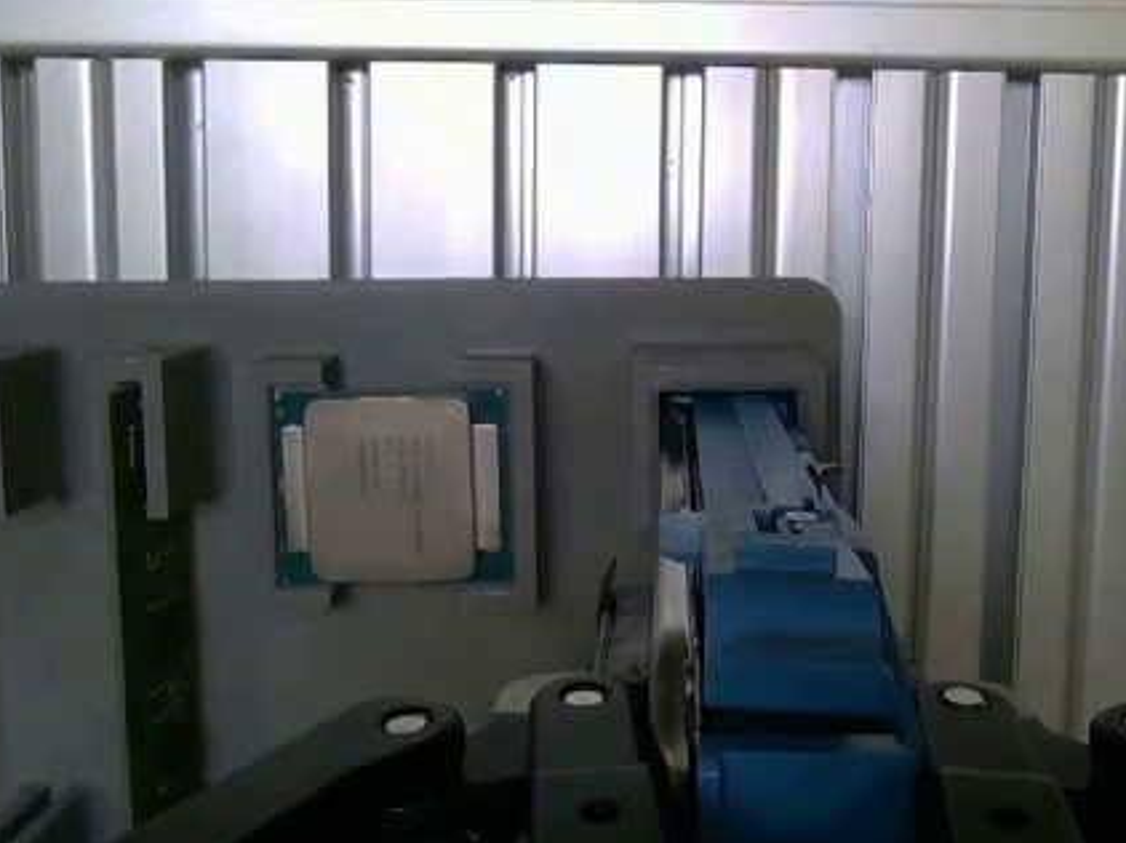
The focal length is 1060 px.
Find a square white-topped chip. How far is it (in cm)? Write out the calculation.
Position in the image: (388, 462)
Edge pixels: (386, 397), (391, 581)
Apparent size = sqrt((391 - 386)**2 + (581 - 397)**2) = 184 px
True size ~ 4.1 cm
Depth = focal length * true size / apparent size = 1060 * 4.1 / 184 = 23.6 cm
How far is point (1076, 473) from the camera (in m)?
0.26
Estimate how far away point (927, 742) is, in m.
0.10
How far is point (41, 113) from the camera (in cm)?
24.6
